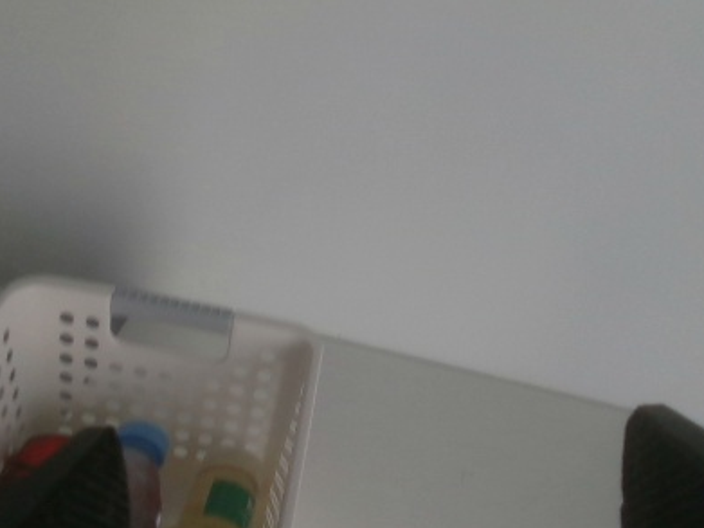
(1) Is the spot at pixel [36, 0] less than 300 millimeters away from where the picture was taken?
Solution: no
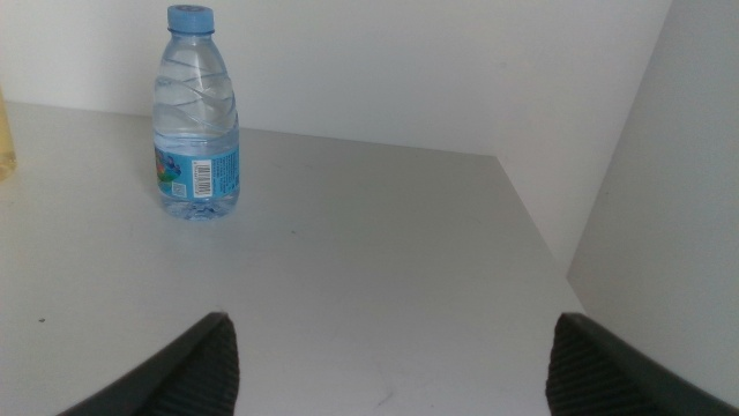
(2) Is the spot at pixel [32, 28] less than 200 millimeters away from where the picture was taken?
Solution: no
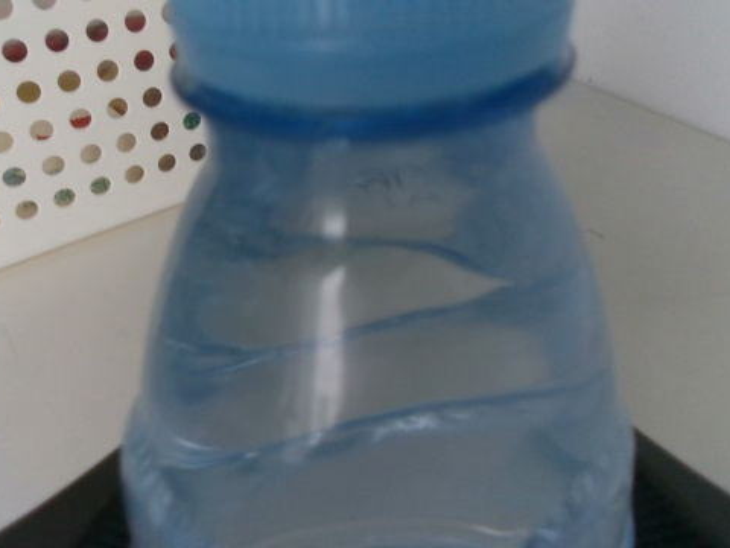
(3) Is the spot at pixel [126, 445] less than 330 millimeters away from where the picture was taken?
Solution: yes
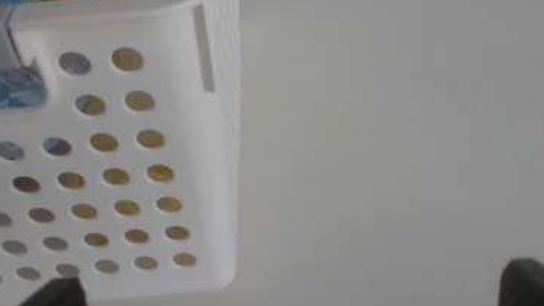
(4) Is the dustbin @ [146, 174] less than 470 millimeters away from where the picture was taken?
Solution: yes
